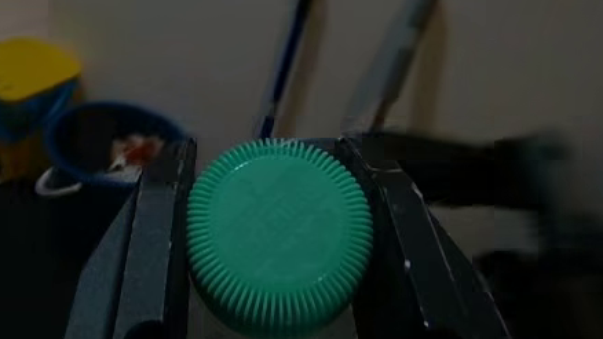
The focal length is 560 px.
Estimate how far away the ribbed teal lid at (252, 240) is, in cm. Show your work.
Actual span ≈ 2.6 cm
Edges: (187, 240), (371, 240)
Span in the image = 371 − 187 = 184 px
Distance = focal length × actual span ÷ span in the image = 560 × 2.6 ÷ 184 = 7.9 cm
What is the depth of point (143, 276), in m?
0.071
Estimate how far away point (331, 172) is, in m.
0.088
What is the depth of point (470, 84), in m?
0.831
